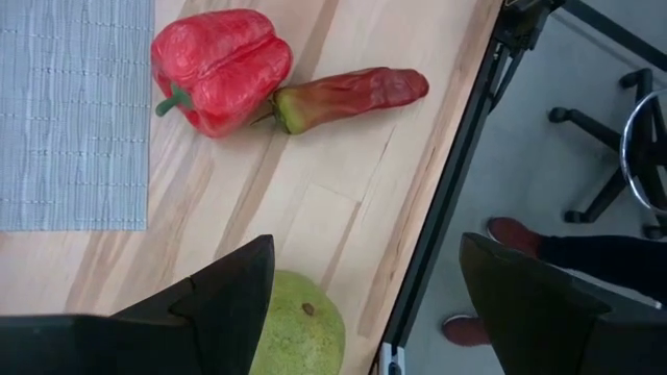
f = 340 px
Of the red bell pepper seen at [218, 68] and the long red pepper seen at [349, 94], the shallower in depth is the red bell pepper.
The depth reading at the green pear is 8 inches.
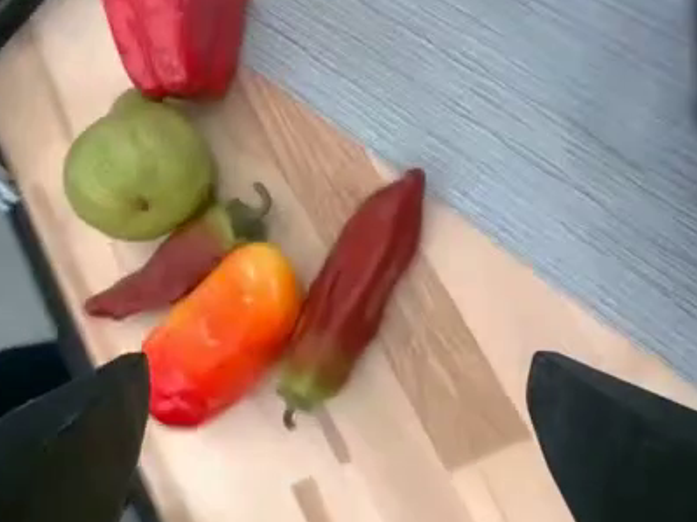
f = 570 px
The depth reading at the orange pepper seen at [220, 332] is 11 inches.
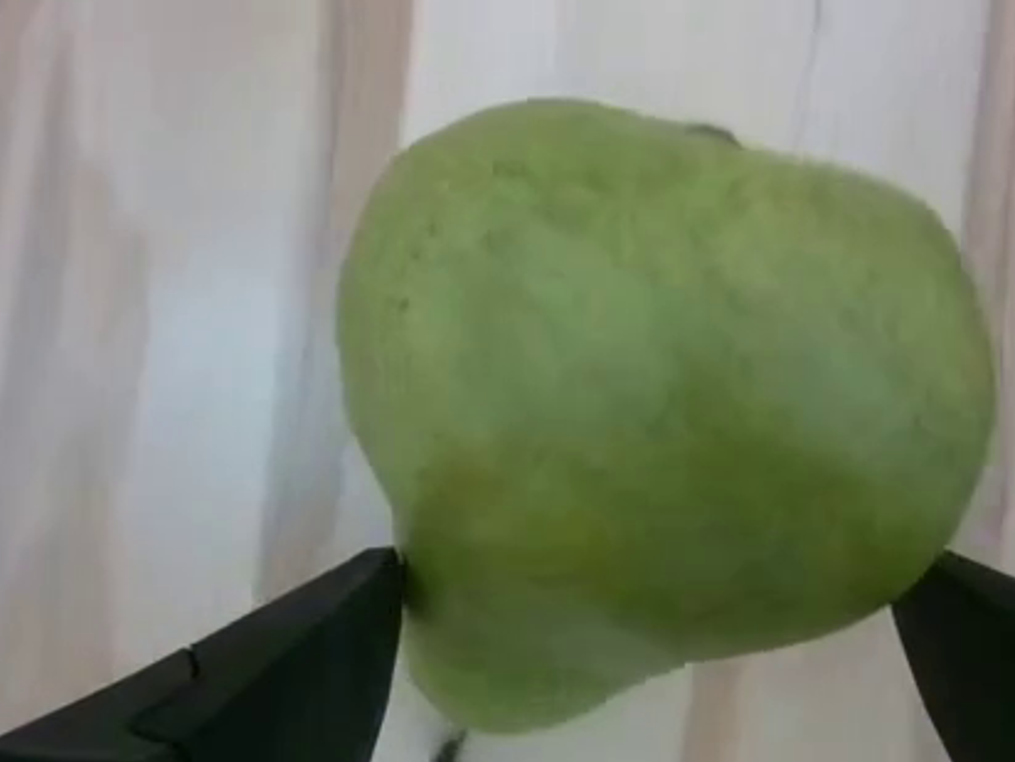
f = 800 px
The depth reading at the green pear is 3 inches.
